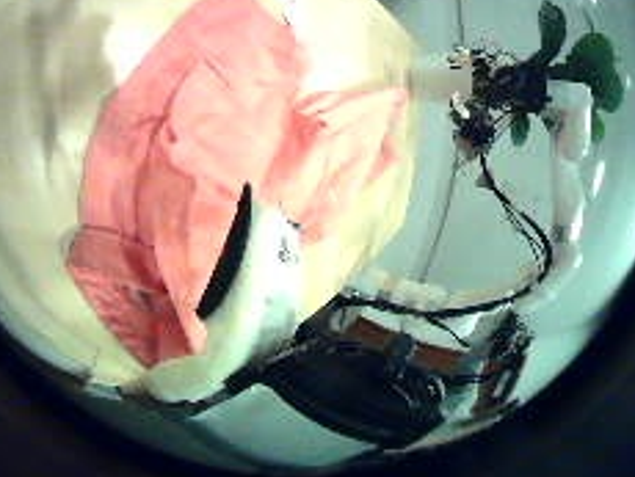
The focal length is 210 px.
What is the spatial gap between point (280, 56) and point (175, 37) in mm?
120

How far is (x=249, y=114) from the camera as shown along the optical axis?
5.71 inches

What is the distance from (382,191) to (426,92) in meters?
0.35

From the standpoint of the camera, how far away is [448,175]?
3.789 feet

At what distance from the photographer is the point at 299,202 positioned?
0.28 meters

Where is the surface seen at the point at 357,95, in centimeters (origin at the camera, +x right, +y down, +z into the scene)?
(6.8, -20.7, 26.9)

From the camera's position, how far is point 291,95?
0.20 meters

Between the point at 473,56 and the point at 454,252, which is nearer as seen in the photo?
the point at 473,56

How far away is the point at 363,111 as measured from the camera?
0.905 feet

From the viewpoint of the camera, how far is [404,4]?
26.30 inches

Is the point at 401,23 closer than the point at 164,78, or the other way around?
the point at 164,78

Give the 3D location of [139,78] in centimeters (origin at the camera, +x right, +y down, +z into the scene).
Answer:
(-13.8, -9.4, 9.3)

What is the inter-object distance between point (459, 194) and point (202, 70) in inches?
56.00

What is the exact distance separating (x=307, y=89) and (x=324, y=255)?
33.3 centimetres

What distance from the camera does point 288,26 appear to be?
0.494 ft

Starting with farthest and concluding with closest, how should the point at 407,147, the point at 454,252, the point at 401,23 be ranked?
the point at 454,252 → the point at 401,23 → the point at 407,147

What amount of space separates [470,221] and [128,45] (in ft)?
5.17

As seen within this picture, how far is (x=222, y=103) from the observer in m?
0.13

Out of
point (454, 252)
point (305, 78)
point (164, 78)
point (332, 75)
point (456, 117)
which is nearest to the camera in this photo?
point (164, 78)

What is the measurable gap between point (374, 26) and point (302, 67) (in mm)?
275

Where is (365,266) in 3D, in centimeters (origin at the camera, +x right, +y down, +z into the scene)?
(15.4, 9.8, 75.9)

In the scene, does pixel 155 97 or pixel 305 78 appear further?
pixel 305 78

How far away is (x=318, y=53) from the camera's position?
8.16 inches
